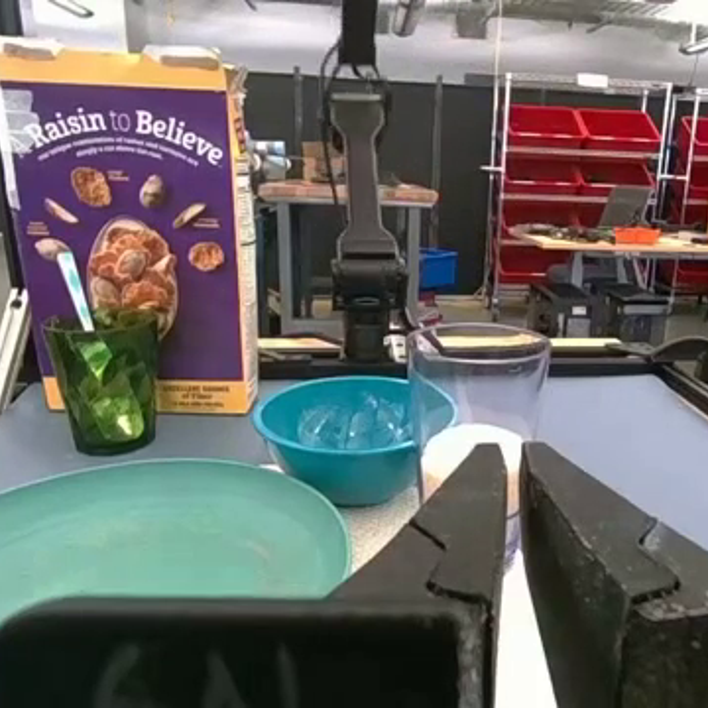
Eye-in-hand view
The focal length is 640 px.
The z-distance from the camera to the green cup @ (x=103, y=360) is 0.46 m.
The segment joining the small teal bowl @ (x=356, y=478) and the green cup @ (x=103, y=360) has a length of 0.21 m.
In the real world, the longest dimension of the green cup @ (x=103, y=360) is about 0.12 m.
